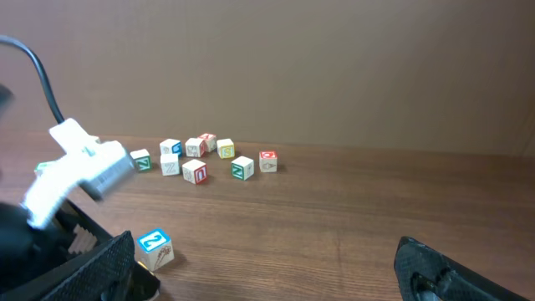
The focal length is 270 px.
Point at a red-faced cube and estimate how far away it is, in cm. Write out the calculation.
Position in the image: (268, 158)
Opposite edges: (268, 150), (268, 171)
Size in pixels = 171 - 150 = 21 px
Real size ≈ 4.0 cm
Distance from the camera = focal length × real size / size in pixels = 270 × 4.0 / 21 = 51.4 cm
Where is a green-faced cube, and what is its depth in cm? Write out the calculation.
Position in the image: (242, 165)
Opposite edges: (242, 156), (242, 180)
Size in pixels = 180 - 156 = 24 px
Real size ≈ 4.3 cm
Distance from the camera = focal length × real size / size in pixels = 270 × 4.3 / 24 = 48.4 cm
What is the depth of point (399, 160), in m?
0.57
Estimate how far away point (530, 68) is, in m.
0.52
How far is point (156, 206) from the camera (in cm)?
41.3
